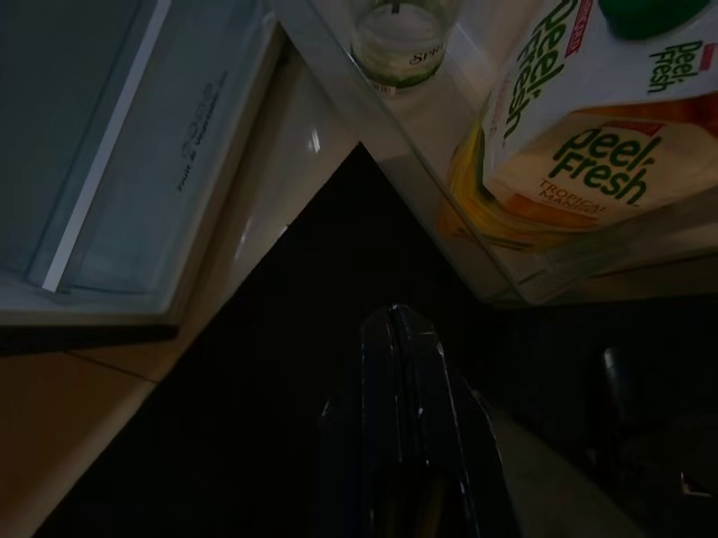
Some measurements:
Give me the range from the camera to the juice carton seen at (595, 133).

179 mm

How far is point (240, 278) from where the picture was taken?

654 mm

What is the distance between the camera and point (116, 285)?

474 mm

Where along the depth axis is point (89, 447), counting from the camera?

639 mm

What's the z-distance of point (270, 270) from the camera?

654 mm

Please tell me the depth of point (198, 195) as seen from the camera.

580 mm

